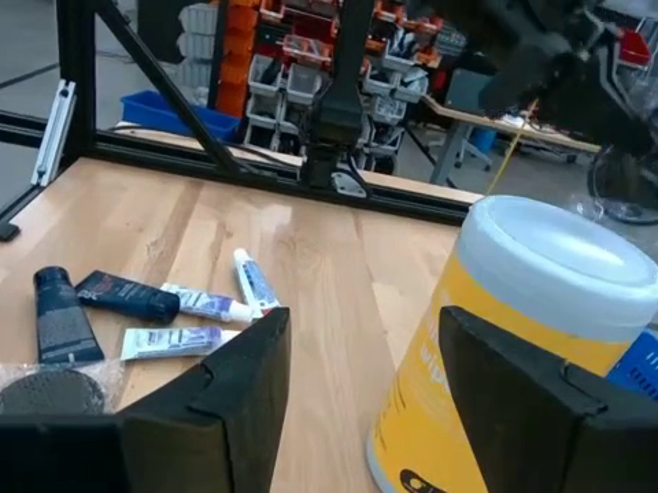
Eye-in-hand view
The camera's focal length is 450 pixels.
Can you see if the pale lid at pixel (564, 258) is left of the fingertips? No
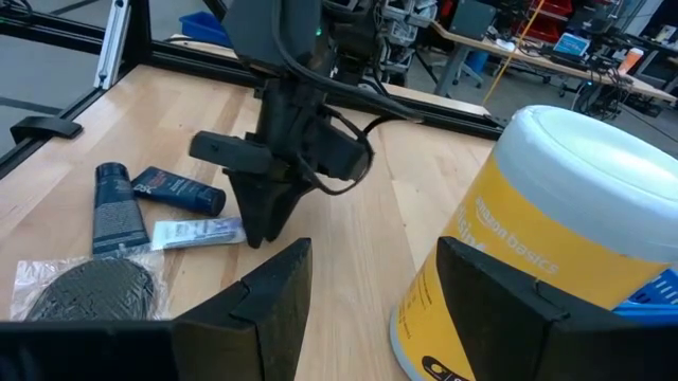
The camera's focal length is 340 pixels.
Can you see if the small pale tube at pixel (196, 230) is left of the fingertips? Yes
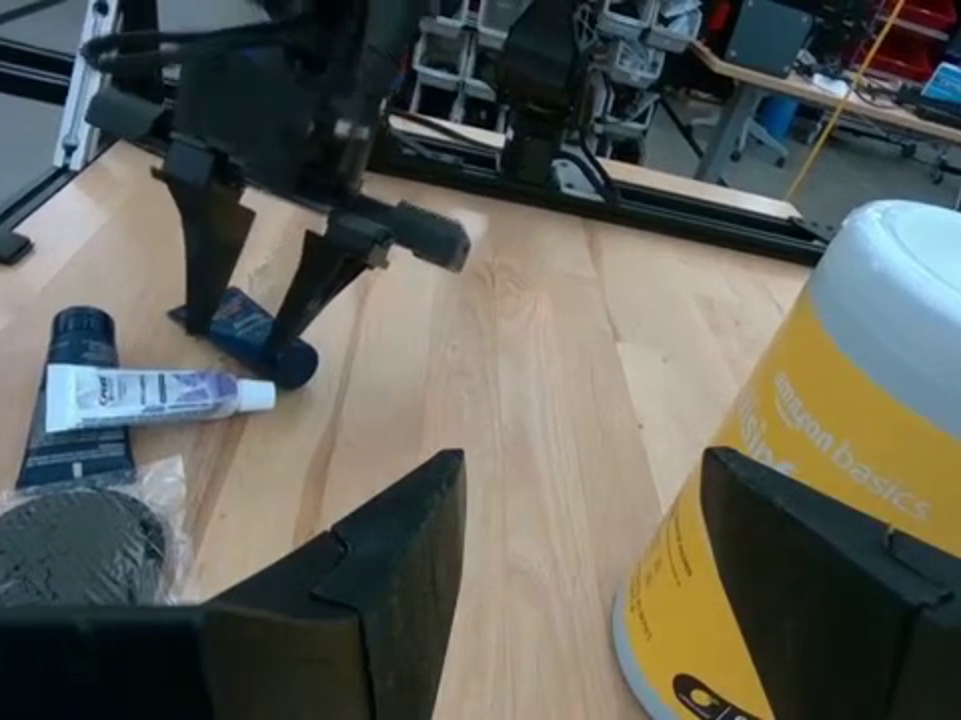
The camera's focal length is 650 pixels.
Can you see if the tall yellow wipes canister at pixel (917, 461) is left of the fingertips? No
